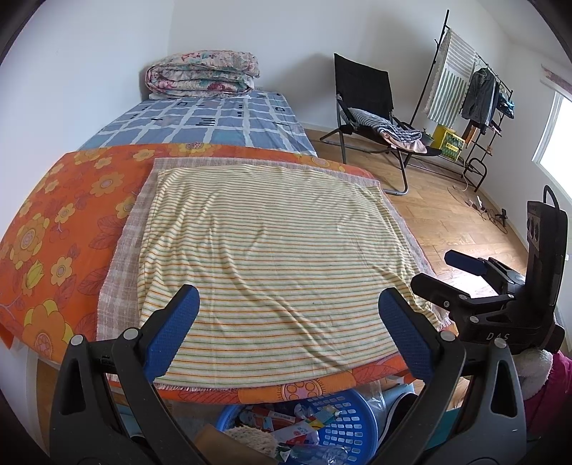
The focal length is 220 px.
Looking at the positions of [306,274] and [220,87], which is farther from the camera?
[220,87]

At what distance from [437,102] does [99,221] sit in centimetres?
226.8

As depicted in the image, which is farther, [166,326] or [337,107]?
[337,107]

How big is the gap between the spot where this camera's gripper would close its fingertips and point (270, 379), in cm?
18.8

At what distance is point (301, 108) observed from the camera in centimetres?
174.8

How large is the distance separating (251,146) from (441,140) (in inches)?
75.88

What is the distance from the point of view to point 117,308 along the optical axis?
230 mm

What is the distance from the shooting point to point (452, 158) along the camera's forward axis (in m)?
1.725

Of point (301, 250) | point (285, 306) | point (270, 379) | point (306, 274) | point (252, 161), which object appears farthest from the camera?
point (252, 161)

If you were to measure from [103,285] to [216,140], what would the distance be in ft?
2.017

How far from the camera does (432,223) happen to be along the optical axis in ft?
3.910

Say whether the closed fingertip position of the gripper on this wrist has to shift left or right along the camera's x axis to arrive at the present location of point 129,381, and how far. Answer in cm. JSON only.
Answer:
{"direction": "left", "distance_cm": 4.6}

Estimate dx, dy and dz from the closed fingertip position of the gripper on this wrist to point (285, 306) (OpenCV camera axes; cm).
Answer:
(-0.1, 8.1, 17.3)

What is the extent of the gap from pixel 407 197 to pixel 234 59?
1.427 m

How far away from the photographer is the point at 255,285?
0.319 meters

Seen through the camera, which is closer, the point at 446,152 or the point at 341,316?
the point at 341,316

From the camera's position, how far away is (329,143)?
1690 mm

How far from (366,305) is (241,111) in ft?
3.529

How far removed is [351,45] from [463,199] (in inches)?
71.33

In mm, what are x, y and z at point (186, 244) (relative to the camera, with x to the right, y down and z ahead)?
(-164, 30, 336)

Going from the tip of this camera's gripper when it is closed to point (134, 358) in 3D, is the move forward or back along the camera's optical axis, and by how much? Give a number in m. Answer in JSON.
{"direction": "back", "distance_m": 0.081}

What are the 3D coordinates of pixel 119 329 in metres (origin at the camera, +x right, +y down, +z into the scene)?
(-0.231, 0.143, 0.213)

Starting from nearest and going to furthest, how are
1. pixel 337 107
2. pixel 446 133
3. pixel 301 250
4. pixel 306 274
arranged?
pixel 306 274
pixel 301 250
pixel 337 107
pixel 446 133

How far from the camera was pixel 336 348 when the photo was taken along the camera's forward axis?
0.275 m

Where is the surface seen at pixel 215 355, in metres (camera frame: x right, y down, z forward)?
(-0.091, 0.164, 0.234)

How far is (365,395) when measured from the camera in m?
0.454

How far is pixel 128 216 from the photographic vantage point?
359mm
